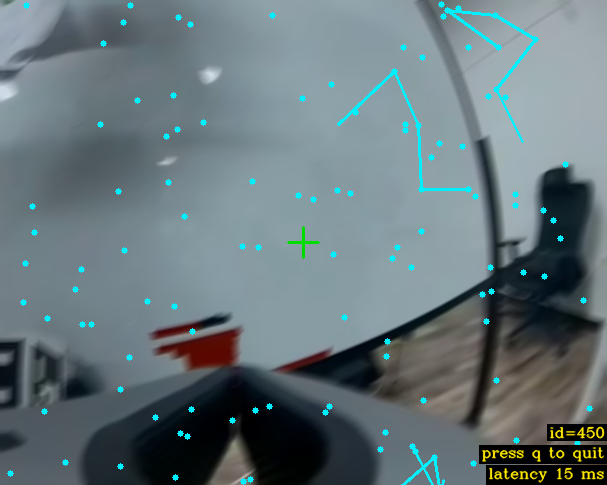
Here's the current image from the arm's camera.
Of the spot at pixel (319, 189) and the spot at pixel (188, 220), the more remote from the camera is the spot at pixel (319, 189).
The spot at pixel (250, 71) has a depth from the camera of 28.4 cm.
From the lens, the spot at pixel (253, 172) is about 28.8 cm away.
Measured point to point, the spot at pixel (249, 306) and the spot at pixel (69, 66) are 40.2 cm apart.
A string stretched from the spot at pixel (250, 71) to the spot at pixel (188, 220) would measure 22.1 cm.
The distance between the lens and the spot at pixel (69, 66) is 17.5 cm.
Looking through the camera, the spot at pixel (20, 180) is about 15.6 cm away.
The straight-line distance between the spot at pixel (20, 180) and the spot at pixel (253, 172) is 29.9 cm.
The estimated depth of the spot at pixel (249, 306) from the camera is 28.8 cm.
